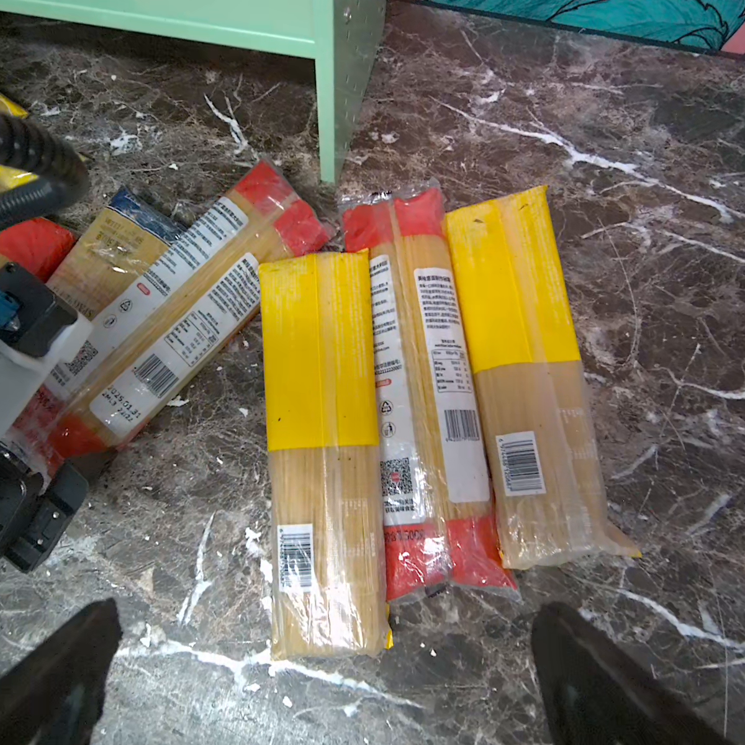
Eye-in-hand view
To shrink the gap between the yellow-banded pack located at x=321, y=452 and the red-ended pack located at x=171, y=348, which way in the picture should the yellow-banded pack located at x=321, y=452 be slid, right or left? left
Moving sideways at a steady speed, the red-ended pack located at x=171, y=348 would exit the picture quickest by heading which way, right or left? left
